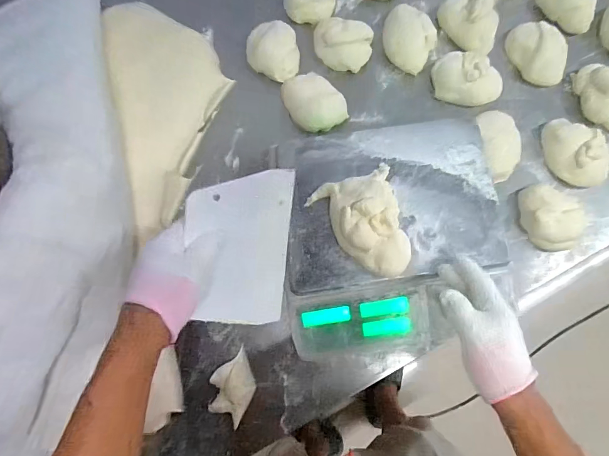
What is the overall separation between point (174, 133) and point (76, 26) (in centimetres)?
20.7

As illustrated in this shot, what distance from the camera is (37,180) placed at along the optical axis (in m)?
0.534

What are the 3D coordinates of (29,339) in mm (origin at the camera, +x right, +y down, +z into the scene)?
(-335, 138, 502)

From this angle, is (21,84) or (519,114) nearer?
(21,84)

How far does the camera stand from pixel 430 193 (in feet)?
1.750

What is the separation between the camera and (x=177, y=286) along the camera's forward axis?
37.9 centimetres

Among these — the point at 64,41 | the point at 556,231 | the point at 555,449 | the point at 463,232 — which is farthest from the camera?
the point at 64,41

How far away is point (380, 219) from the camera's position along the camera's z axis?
491 millimetres

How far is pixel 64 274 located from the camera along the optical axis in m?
0.534

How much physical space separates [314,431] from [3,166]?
572mm

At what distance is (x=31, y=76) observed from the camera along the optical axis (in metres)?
0.579

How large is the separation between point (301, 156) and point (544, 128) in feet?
1.454

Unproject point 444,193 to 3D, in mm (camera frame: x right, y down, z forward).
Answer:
(203, -49, 531)

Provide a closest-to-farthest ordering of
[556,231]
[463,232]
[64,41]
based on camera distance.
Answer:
[463,232] → [556,231] → [64,41]

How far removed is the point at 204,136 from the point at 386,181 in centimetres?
36.8

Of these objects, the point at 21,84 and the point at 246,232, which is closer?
the point at 246,232

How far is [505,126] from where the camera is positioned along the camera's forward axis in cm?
61.6

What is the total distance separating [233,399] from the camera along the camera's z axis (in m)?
0.590

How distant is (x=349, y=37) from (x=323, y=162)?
1.021 ft

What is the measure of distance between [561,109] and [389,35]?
1.137 feet

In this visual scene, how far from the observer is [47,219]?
0.530m

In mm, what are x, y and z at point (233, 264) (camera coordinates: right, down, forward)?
(-77, 41, 435)
